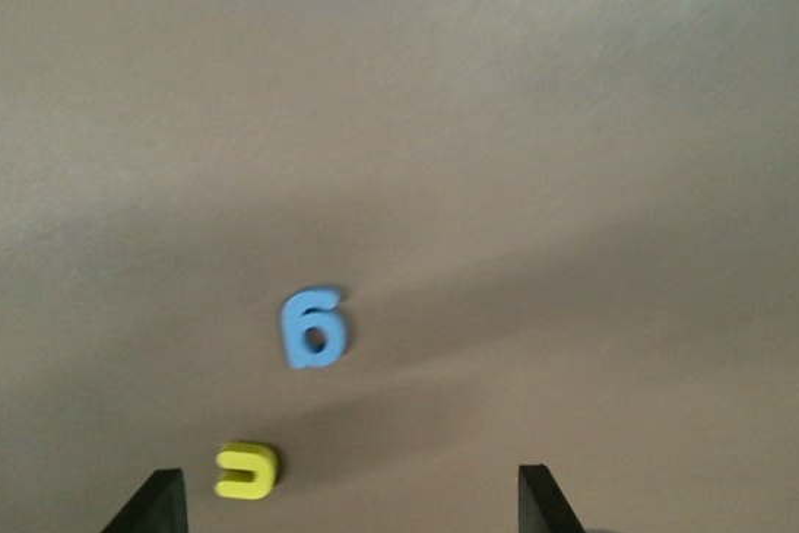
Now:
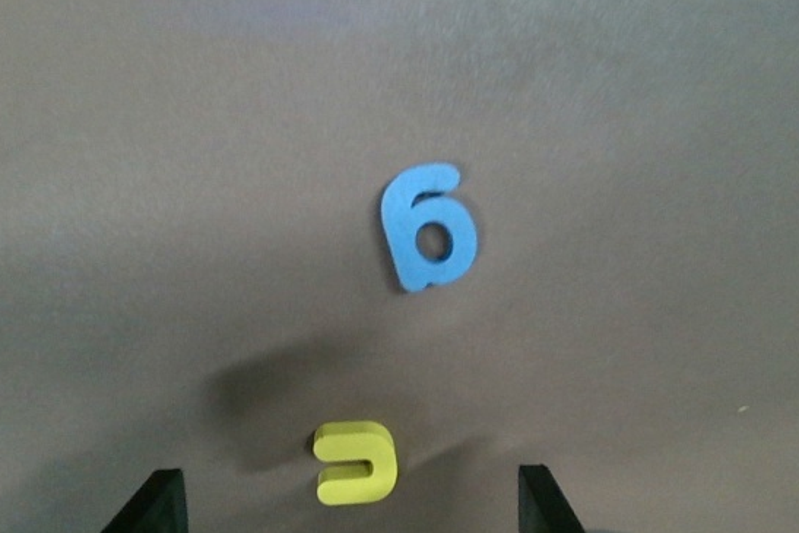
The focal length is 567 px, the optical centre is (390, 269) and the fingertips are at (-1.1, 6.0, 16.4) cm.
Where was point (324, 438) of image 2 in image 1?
[225, 452]
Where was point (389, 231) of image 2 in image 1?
[284, 330]
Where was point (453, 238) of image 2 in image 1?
[328, 338]
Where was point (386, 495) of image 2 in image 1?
[263, 496]
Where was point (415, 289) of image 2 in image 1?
[297, 368]
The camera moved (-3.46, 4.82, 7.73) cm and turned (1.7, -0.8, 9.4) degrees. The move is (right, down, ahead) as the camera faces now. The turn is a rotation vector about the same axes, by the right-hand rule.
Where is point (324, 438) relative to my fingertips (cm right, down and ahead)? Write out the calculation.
Same point in image 1: (225, 452)
Lens distortion: small
With the camera's turn undone = (225, 452) rotated by (-1.7, 0.8, -9.4) degrees = (265, 494)
Shift in x = 265 - 324 = -59 px
Pixels from centre = 265 - 390 = -125 px
Depth = (focal length × move right - pixels from centre × move ahead) / shift = (567 × (-3.46) - (-125) × 7.73) / (-59) = (-1961.82 - (-966.25)) / (-59) = -995.57 / (-59) = 16.9 cm
Right of the camera = (x - centre x) × depth / focal length = (324 - 390) × 16.9 / 567 = -2.0 cm
Down from the camera = (y - centre y) × depth / focal length = (438 - 269) × 16.9 / 567 = 5.0 cm
Offset = (right, down, depth) - fingertips = (-2.0, 5.0, 16.9) - (-1.1, 6.0, 16.4) = (-0.9, -1.0, 0.5) cm
Between the fingers? maybe
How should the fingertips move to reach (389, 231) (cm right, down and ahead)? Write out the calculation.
Same point in image 1: (284, 330)
Lens distortion: small
With the camera's turn undone = (284, 330) rotated by (-1.7, 0.8, -9.4) degrees = (304, 363)
Shift in y = 363 - 231 = 132 px
Pixels from centre = 363 - 269 = 94 px
Depth = (focal length × move down - pixels from centre × move ahead) / shift = (567 × 4.82 - 94 × 7.73) / 132 = (2732.94 - 726.62) / 132 = 2006.32 / 132 = 15.2 cm
Right of the camera = (x - centre x) × depth / focal length = (389 - 390) × 15.2 / 567 = 0.0 cm
Down from the camera = (y - centre y) × depth / focal length = (231 - 269) × 15.2 / 567 = -1.0 cm
Offset = (right, down, depth) - fingertips = (0.0, -1.0, 15.2) - (-1.1, 6.0, 16.4) = (1.1, -7.0, -1.2) cm
Between the fingers? no
